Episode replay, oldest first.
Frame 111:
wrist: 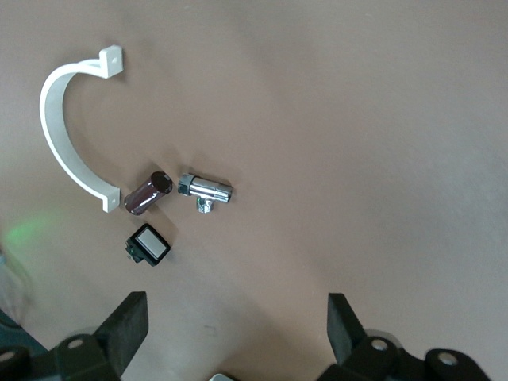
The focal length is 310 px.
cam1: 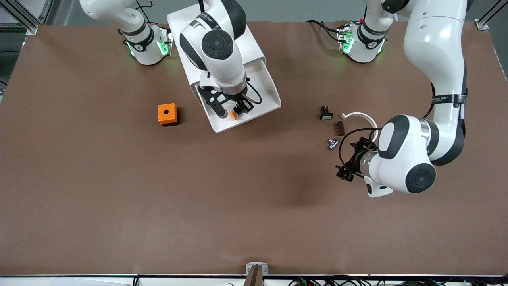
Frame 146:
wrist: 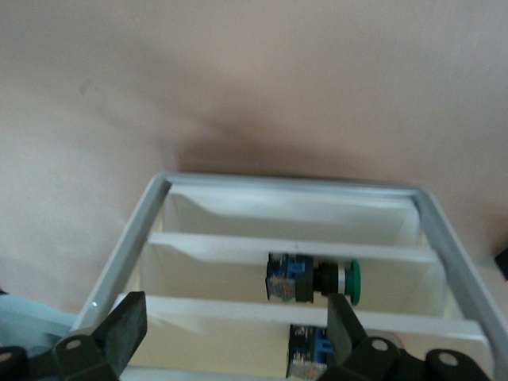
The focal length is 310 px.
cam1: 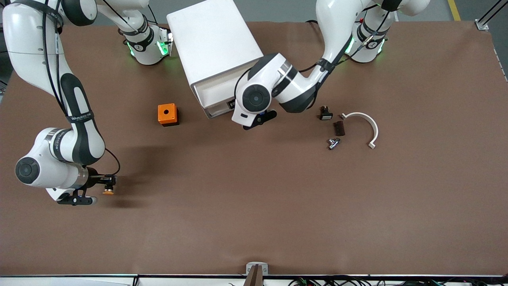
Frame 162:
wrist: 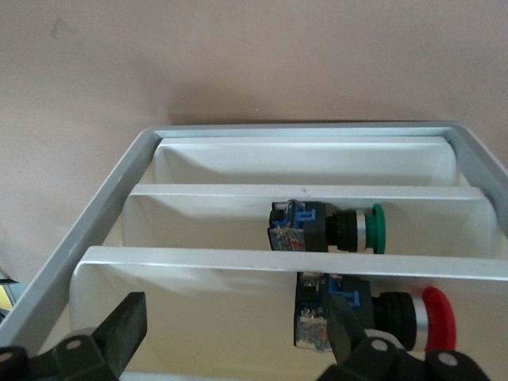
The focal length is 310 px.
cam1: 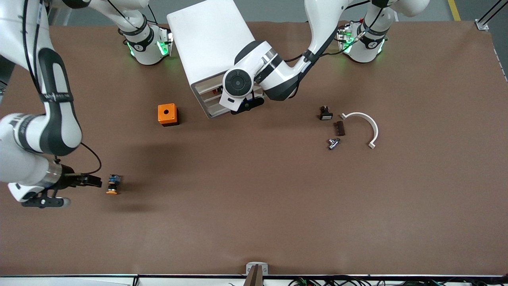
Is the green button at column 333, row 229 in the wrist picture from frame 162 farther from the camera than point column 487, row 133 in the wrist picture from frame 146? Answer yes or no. no
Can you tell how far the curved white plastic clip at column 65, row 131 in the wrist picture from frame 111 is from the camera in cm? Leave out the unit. 37.4
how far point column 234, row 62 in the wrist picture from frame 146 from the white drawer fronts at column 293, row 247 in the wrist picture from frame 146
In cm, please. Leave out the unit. 16.3
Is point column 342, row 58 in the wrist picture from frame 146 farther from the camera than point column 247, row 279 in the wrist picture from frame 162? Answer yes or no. yes
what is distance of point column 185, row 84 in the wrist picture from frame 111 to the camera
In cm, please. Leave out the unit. 30.3
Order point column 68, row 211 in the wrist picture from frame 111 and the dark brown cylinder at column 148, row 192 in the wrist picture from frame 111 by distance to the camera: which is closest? dark brown cylinder at column 148, row 192 in the wrist picture from frame 111
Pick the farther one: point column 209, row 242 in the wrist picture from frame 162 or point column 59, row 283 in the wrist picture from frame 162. point column 209, row 242 in the wrist picture from frame 162
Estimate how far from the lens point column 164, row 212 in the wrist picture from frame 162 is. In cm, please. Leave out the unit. 23.9
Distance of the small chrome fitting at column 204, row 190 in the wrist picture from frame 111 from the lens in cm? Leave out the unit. 33.6
